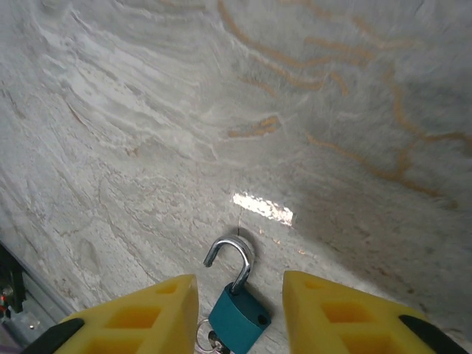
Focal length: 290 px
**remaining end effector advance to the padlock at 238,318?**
about 16 mm

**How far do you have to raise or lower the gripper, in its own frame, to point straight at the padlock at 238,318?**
down: 36 mm

